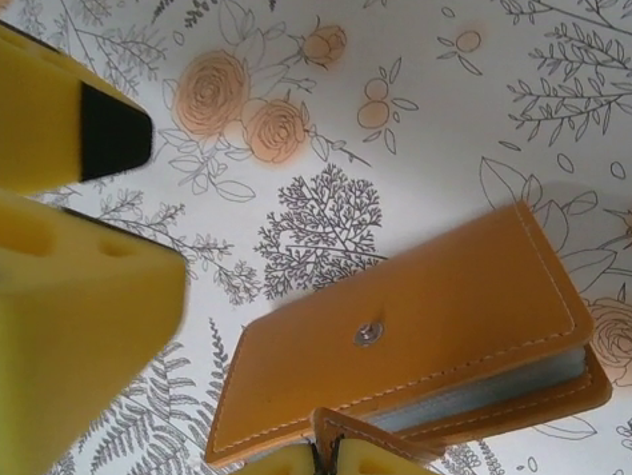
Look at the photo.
Is it the point at 42,224 or the point at 514,379 that's closer to the camera? Answer in JSON.
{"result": "point at 42,224"}
Say the depth of the orange-tan card holder at 420,338. Answer in centimetres. Answer in JSON.
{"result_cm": 12.9}
What's the distance from my viewpoint to the point at 295,204? Answer in centimetres. Answer in JSON.
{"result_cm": 21.2}
